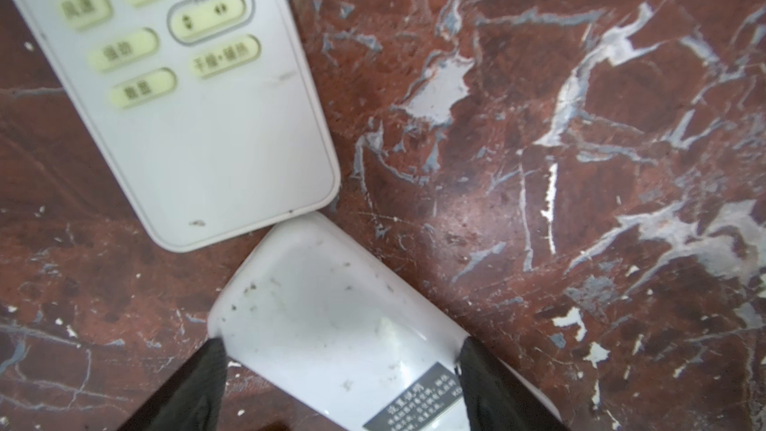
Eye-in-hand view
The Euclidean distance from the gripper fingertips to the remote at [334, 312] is 1.8 cm.
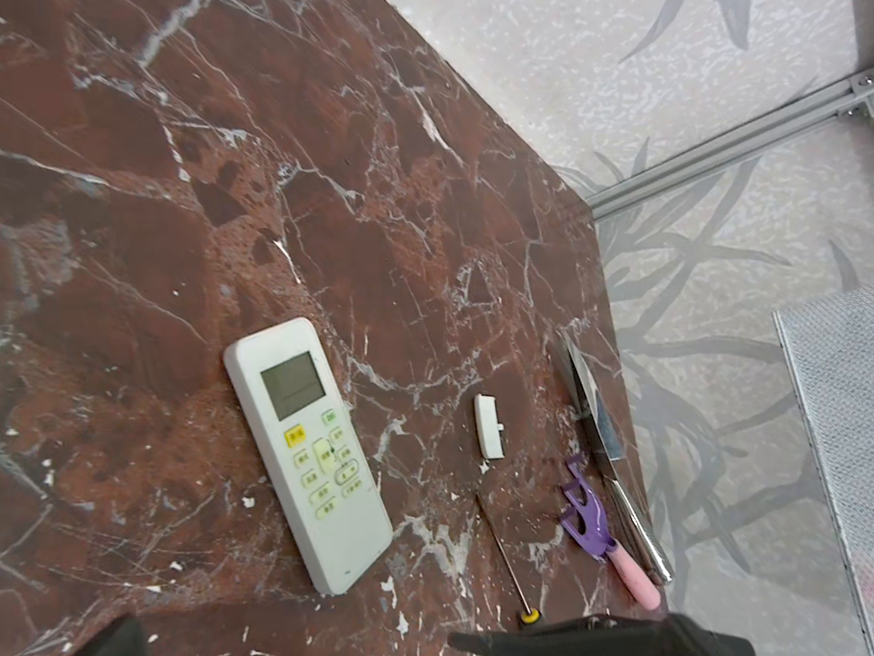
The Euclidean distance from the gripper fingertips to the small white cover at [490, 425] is 34.5 cm.
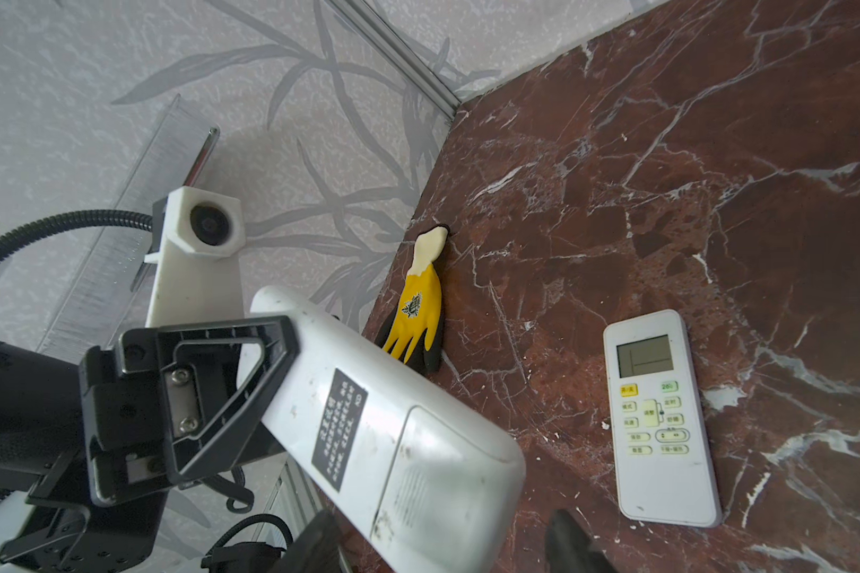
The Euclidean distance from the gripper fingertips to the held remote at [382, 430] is 3.0 cm.
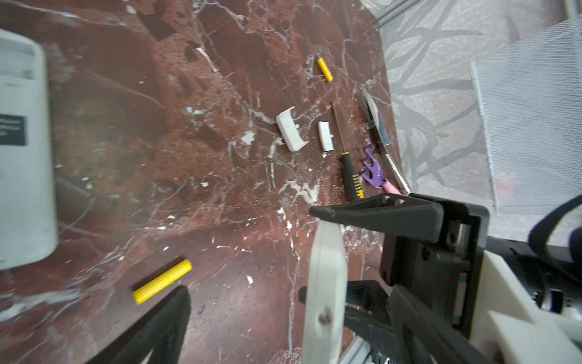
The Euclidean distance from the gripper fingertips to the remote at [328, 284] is 2.3 cm.
